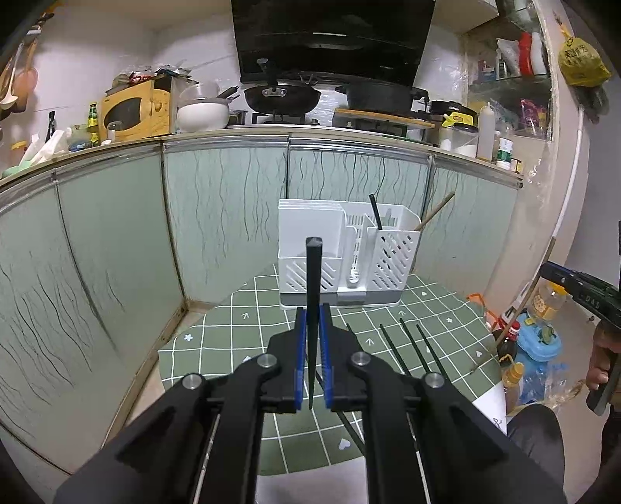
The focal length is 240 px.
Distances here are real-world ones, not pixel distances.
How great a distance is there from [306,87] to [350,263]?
2.441 ft

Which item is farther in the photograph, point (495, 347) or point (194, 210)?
point (194, 210)

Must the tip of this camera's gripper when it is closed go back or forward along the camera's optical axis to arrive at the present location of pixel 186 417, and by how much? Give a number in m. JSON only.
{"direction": "back", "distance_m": 0.082}

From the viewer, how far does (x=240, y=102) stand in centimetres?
98.4

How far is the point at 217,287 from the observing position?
0.909 meters

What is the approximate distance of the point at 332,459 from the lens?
19.7cm

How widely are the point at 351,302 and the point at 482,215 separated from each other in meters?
0.655

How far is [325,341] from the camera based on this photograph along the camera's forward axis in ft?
0.290

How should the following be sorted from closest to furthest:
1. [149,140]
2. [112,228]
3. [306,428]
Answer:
[306,428], [112,228], [149,140]

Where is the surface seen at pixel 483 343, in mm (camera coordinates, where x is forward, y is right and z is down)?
(351, 335, 168)

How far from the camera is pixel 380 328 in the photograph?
1.294ft

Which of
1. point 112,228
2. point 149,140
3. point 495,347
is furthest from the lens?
point 149,140

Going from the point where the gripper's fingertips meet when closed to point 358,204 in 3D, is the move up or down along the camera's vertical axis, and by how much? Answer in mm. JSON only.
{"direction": "up", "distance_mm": 132}

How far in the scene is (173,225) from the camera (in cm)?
78.8

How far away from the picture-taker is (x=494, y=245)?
0.749 metres

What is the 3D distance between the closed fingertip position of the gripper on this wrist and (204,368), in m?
0.252

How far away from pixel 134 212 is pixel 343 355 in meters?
0.763

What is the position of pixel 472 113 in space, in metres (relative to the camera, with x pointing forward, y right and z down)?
(0.753, 0.738, -0.653)

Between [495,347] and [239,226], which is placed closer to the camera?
[495,347]

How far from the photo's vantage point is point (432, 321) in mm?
415

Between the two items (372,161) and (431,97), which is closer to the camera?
(372,161)

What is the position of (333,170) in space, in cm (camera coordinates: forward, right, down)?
(68.4, 6.9, -25.9)

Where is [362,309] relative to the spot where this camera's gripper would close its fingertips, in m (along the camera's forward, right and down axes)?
(0.309, 0.100, 0.066)

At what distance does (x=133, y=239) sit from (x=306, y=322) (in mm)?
728

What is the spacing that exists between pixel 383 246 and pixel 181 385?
14.47 inches

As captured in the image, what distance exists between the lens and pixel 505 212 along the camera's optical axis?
68.4cm

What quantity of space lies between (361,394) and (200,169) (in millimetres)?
802
